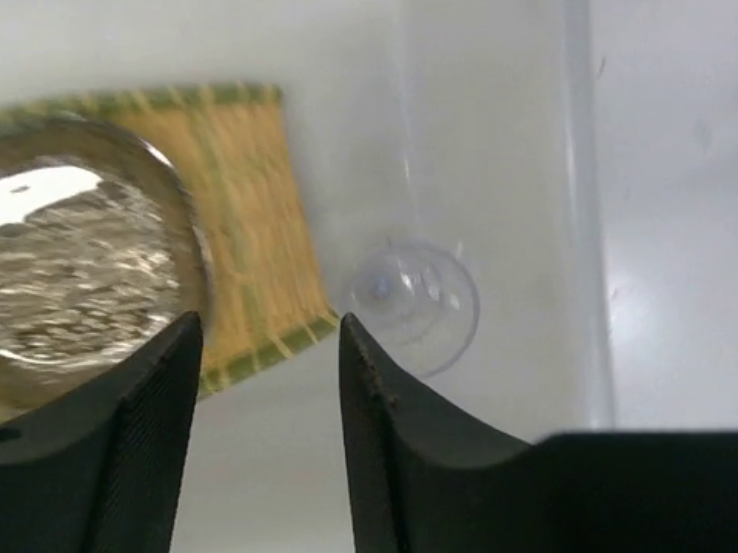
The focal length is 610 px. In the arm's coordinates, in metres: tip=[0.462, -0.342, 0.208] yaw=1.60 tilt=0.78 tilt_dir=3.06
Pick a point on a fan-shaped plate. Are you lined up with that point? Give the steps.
Fan-shaped plate: at (248, 210)
Spot straight below the gripper: (243, 251)
Gap right in the image: about 0.002 m
Gap up in the image: about 0.021 m
Image right, in the arm's axes = (cos(yaw), sin(yaw)) = (cos(1.60), sin(1.60)) = (-0.029, 1.000)
Image up, in the arm's axes = (-sin(yaw), cos(yaw)) = (-1.000, -0.029)
Move = gap right * image right + gap up * image up = 0.002 * (-0.029, 1.000) + 0.021 * (-1.000, -0.029) = (-0.021, 0.001) m
Target = tip + move = (0.462, -0.342) + (-0.021, 0.001) = (0.441, -0.341) m
Length of the move = sqrt((-0.021)^2 + 0.001^2) = 0.021 m
Lined up (within 0.02 m)? 0.021 >= 0.02, so no
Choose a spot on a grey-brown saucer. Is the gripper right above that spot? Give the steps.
Grey-brown saucer: at (53, 256)
Spot straight below the gripper: (243, 251)
Gap right in the image: about -0.097 m
Gap up in the image: about -0.003 m
Image right, in the arm's axes = (cos(yaw), sin(yaw)) = (cos(1.60), sin(1.60)) = (-0.029, 1.000)
Image up, in the arm's axes = (-sin(yaw), cos(yaw)) = (-1.000, -0.029)
Move = gap right * image right + gap up * image up = -0.097 * (-0.029, 1.000) + (-0.003) * (-1.000, -0.029) = (0.006, -0.097) m
Target = tip + move = (0.462, -0.342) + (0.006, -0.097) = (0.468, -0.439) m
Length of the move = sqrt(0.006^2 + (-0.097)^2) = 0.097 m
Lined up (within 0.02 m)? 0.097 >= 0.02, so no
